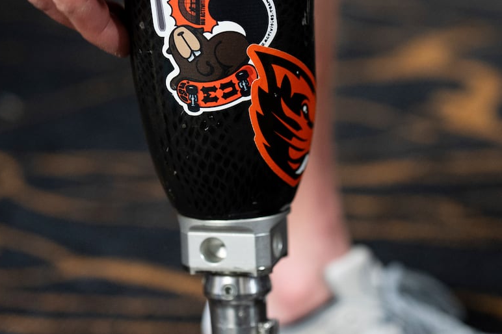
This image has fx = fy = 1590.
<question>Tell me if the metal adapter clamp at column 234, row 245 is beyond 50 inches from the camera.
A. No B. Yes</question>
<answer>A. No</answer>
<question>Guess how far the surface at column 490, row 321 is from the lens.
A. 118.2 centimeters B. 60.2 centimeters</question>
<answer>A. 118.2 centimeters</answer>
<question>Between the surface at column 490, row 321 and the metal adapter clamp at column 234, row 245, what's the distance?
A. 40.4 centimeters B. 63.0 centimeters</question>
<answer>A. 40.4 centimeters</answer>
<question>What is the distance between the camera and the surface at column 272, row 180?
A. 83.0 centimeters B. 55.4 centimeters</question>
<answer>A. 83.0 centimeters</answer>
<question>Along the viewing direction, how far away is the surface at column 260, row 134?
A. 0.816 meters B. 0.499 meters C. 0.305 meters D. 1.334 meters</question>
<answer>A. 0.816 meters</answer>
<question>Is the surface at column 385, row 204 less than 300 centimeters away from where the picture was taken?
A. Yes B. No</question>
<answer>A. Yes</answer>
